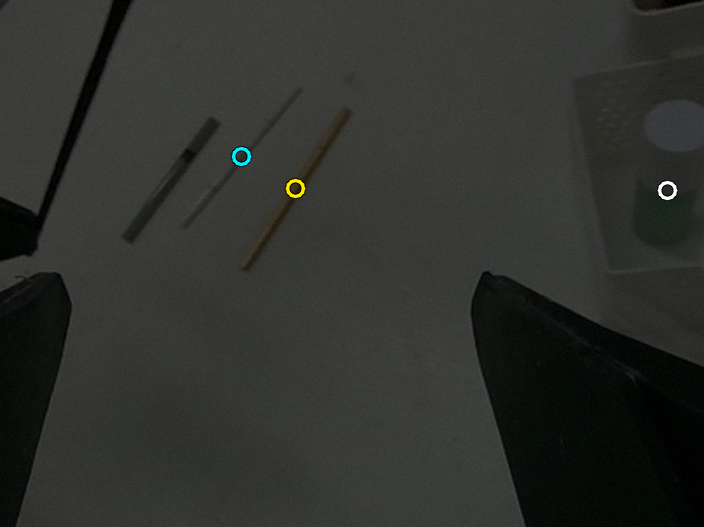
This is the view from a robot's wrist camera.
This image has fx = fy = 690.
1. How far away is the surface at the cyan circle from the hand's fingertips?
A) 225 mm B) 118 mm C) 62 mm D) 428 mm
D
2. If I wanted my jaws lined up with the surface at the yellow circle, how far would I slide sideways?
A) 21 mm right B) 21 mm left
A
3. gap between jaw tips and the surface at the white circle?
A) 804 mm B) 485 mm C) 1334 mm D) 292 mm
D
